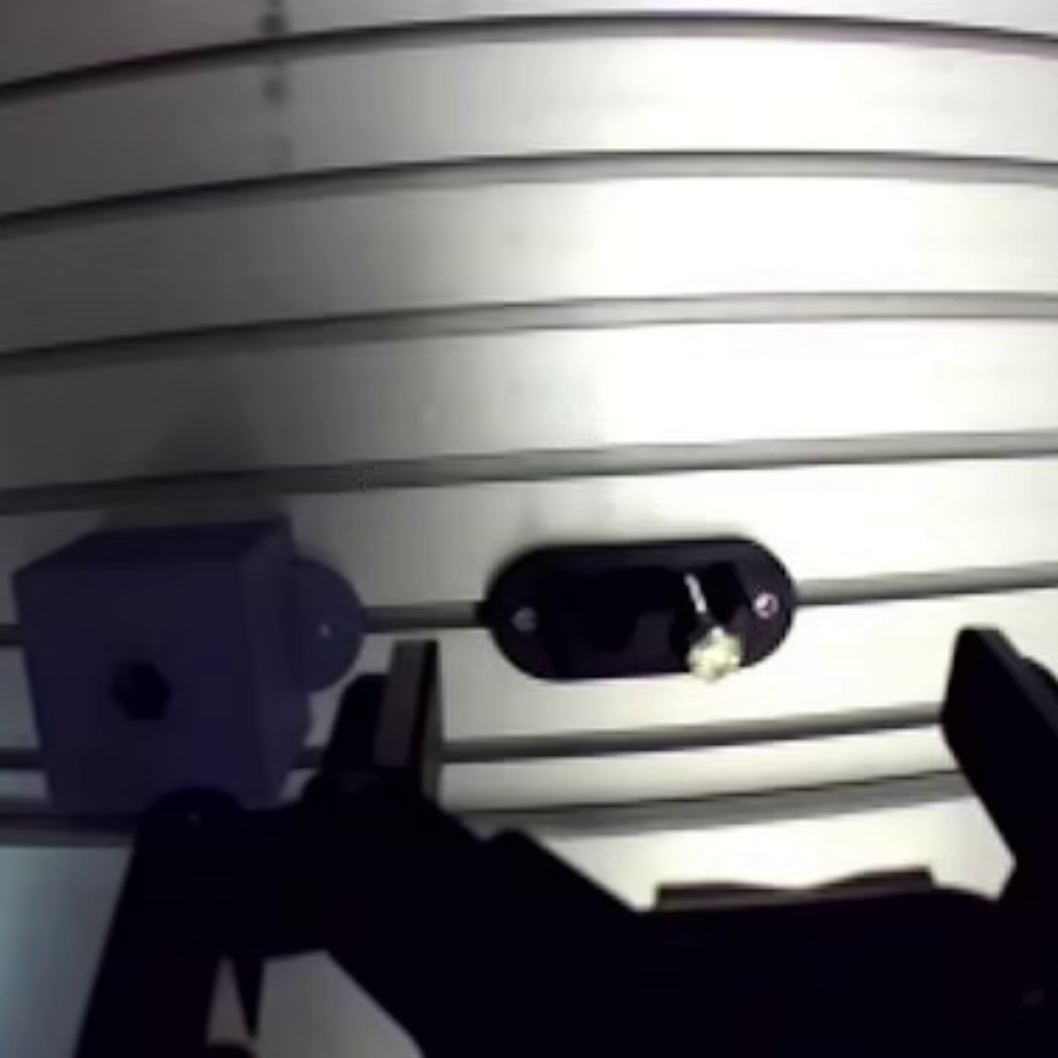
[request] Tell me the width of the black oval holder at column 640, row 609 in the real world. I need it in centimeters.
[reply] ~4.5 centimeters
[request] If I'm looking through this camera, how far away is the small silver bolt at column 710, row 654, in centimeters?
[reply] ~32.1 centimeters
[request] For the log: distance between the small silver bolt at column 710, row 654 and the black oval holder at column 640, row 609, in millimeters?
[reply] ~36 millimeters
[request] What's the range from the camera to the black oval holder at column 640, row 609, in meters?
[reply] ~0.350 meters
